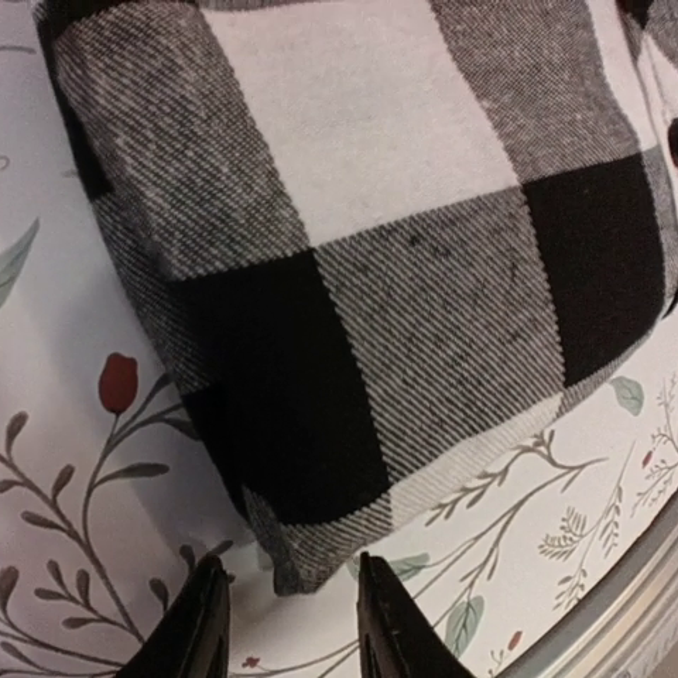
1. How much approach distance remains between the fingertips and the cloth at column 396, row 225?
Approximately 0.6 cm.
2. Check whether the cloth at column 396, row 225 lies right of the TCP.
Yep.
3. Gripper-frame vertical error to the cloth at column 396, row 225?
7.2 cm up.
